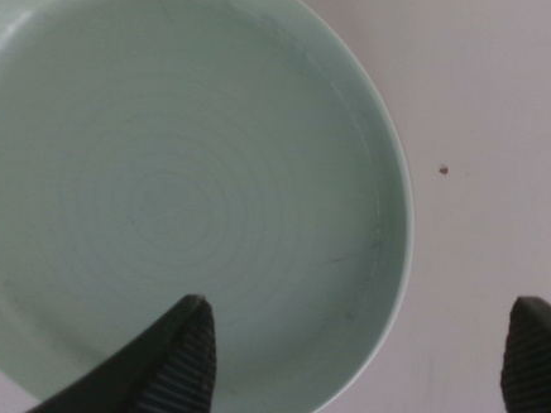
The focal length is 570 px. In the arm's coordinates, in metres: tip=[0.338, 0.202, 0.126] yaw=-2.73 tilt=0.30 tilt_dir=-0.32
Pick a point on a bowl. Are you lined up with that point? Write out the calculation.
Bowl: pixel (164, 186)
Going straight down, the gripper lands at: (403, 235)
Offset right in the image ~ -0.092 m
Offset up in the image ~ 0.013 m
Image right, in the arm's axes = (cos(yaw), sin(yaw)) = (cos(-2.73), sin(-2.73)) = (-0.916, -0.400)
Image up, in the arm's axes = (-sin(yaw), cos(yaw)) = (0.400, -0.916)
Move = offset right * image right + offset up * image up = -0.092 * (-0.916, -0.400) + 0.013 * (0.400, -0.916) = (0.089, 0.025) m
Target = tip + move = (0.338, 0.202) + (0.089, 0.025) = (0.427, 0.227) m
Distance to move = sqrt(0.089**2 + 0.025**2) = 0.092 m
Lined up (within 0.02 m)? 0.092 >= 0.02, so no
